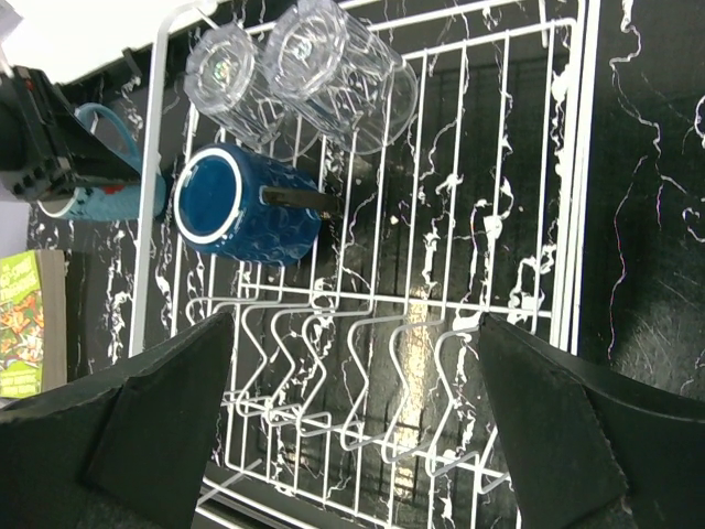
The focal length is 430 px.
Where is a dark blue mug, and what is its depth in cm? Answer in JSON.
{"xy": [246, 206], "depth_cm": 29.6}
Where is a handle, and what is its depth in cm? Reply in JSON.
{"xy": [326, 204], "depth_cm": 32.6}
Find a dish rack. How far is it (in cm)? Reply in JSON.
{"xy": [338, 300], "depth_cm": 37.6}
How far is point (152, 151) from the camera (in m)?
0.335
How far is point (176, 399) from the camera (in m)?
0.105
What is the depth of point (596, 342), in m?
0.281
